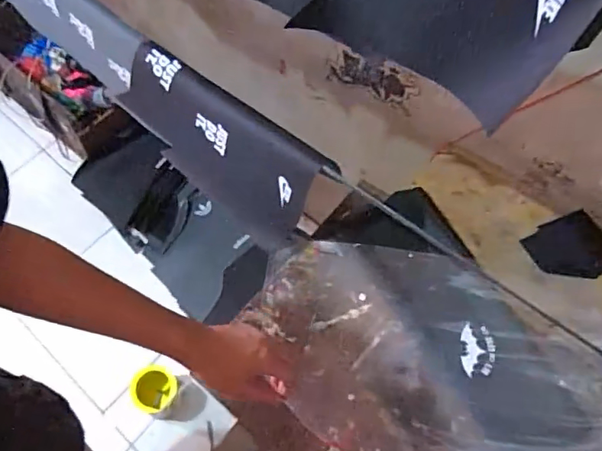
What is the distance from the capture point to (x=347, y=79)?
1.04 metres

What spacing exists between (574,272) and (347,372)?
0.38 metres

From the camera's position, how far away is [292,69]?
1146 millimetres

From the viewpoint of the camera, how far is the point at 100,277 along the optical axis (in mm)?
499

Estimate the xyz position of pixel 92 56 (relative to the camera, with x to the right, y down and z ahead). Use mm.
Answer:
(-405, -329, 955)

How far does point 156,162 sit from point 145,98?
0.75m

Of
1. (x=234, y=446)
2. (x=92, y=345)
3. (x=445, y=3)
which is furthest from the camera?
(x=92, y=345)

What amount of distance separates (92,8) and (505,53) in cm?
75.8

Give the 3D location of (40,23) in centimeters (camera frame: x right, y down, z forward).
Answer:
(-56.3, -43.8, 105.4)

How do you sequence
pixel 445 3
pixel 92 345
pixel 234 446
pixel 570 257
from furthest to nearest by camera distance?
pixel 92 345, pixel 570 257, pixel 234 446, pixel 445 3

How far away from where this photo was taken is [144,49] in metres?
0.83

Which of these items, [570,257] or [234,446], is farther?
[570,257]

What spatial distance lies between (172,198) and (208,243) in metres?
0.19

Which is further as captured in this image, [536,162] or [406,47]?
[536,162]

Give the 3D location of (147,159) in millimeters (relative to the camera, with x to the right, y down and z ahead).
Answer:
(-489, -211, 1583)

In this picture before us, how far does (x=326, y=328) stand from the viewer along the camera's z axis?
2.441 feet

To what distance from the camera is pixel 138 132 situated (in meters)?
1.58

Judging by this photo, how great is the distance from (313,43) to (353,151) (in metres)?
0.26

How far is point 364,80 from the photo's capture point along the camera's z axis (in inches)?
39.78

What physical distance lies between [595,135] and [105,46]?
809 mm

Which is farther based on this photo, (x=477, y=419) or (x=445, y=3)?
(x=477, y=419)

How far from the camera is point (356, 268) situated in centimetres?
78.8

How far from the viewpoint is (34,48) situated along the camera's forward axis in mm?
1776
